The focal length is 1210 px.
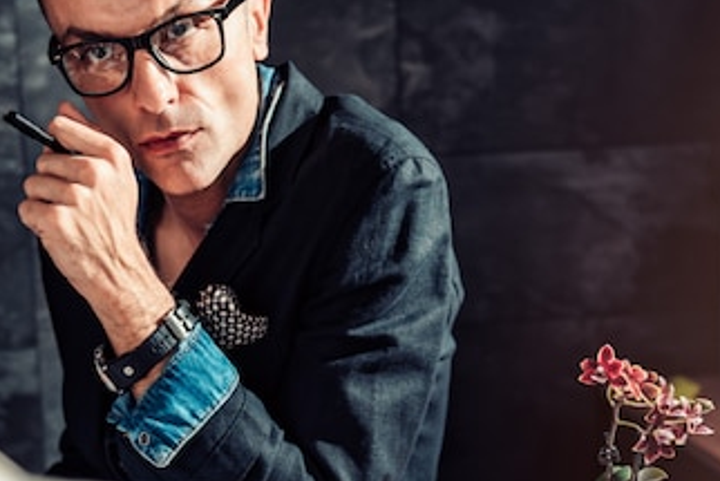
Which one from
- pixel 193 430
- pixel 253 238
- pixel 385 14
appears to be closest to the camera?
pixel 193 430

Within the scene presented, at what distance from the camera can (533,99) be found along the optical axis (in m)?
2.68

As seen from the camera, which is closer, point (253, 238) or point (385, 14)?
point (253, 238)

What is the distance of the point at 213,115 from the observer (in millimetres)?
1485

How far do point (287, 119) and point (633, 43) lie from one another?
54.4 inches

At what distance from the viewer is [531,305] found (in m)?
2.75

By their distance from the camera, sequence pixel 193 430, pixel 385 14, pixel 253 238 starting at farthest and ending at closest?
pixel 385 14, pixel 253 238, pixel 193 430

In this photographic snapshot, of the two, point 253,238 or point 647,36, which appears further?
point 647,36

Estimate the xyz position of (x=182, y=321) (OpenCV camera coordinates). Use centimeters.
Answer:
(-20, 9, 131)

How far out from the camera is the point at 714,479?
2.31m

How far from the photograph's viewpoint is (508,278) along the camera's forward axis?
2.73m

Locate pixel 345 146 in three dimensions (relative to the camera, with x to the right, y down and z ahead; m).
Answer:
(-0.02, -0.12, 1.49)

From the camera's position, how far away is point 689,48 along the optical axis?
2.74 metres

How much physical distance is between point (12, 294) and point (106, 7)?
123 centimetres

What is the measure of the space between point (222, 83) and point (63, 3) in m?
0.22

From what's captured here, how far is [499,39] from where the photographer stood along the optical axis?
2.64m

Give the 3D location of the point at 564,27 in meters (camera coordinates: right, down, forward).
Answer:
(0.44, -0.46, 2.67)

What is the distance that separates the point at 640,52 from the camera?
272 centimetres

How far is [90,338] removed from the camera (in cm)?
157

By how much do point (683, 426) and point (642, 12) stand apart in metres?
1.77

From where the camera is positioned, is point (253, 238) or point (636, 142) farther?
point (636, 142)

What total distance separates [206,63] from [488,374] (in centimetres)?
148

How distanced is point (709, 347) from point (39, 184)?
6.34 feet
